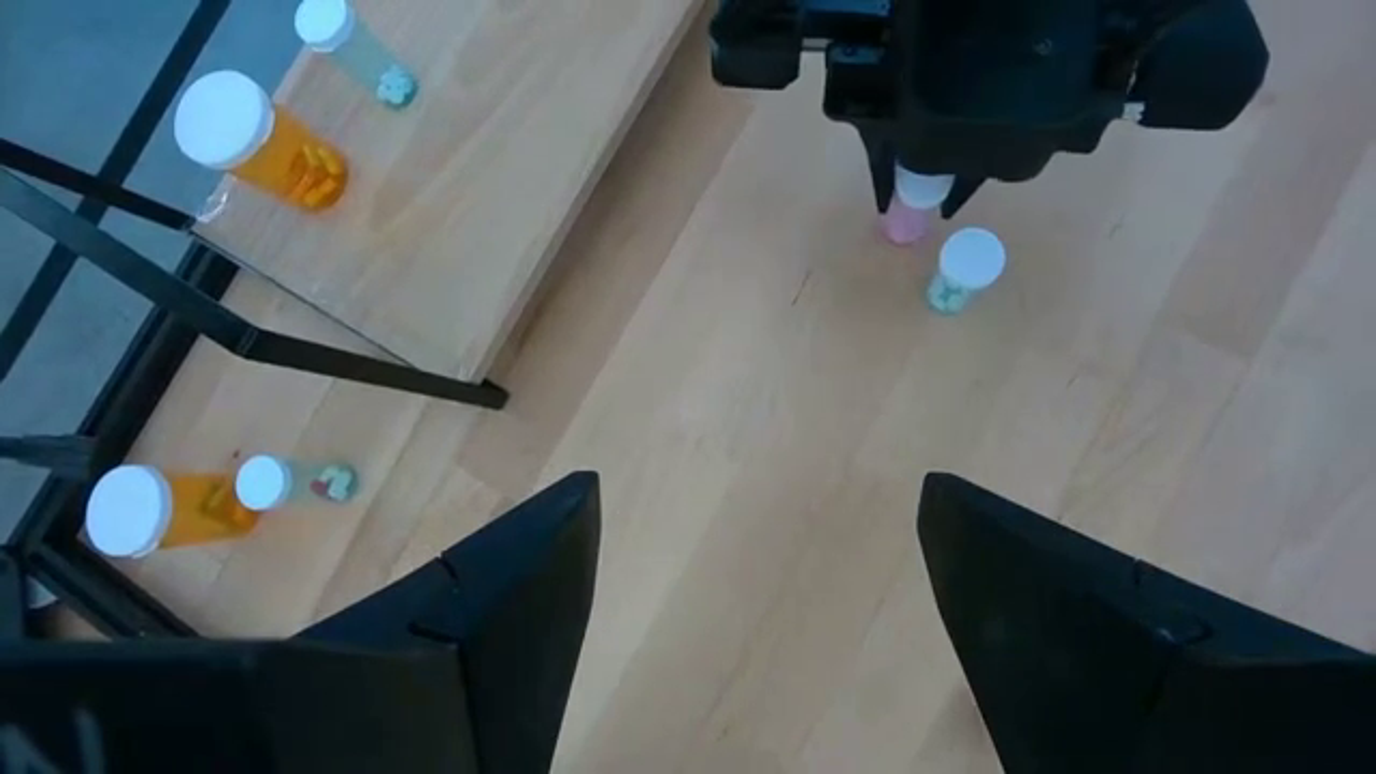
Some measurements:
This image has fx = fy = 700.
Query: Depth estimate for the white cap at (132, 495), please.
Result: 34.5 cm
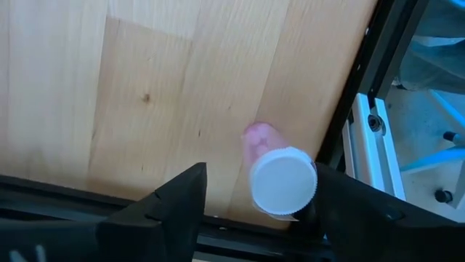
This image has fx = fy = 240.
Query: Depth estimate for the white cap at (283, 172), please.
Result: 9.2 cm
